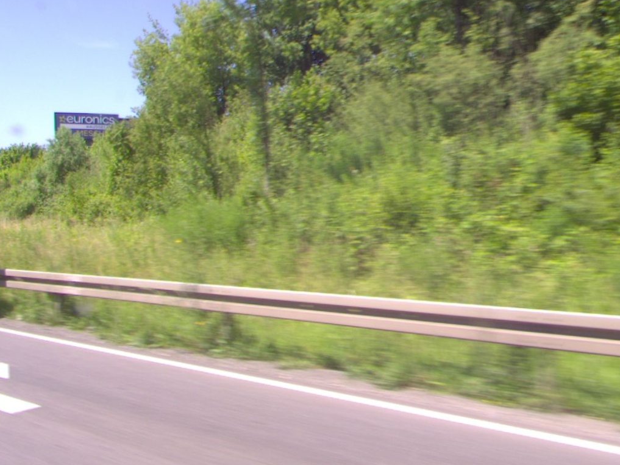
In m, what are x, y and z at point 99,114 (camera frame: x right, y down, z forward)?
(-25.40, -14.01, 76.88)

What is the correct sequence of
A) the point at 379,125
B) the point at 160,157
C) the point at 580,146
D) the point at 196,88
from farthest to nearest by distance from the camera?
the point at 160,157, the point at 196,88, the point at 379,125, the point at 580,146

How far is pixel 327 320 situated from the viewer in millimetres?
6285

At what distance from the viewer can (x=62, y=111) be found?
76007 millimetres

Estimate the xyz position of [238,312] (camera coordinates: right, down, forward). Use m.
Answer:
(-0.82, 0.90, 7.21)

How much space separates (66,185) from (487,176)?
3730 centimetres

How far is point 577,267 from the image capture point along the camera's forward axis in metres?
8.28

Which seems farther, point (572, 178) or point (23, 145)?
point (23, 145)

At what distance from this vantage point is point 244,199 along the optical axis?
16154mm

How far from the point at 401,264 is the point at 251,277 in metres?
3.07

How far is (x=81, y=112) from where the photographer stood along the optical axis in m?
76.5

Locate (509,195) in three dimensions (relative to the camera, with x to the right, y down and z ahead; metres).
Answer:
(4.02, -0.71, 11.63)

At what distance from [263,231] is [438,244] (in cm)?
533

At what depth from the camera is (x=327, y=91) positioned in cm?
2142

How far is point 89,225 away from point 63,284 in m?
25.0

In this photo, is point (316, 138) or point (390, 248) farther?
point (316, 138)

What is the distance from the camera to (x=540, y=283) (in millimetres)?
7770

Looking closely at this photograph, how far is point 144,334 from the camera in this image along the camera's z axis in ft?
26.8

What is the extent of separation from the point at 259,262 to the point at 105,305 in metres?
2.96

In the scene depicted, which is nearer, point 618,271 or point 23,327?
point 618,271

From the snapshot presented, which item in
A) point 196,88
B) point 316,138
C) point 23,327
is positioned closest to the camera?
point 23,327

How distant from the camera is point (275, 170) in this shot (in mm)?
16513

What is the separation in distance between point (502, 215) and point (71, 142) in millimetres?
39711
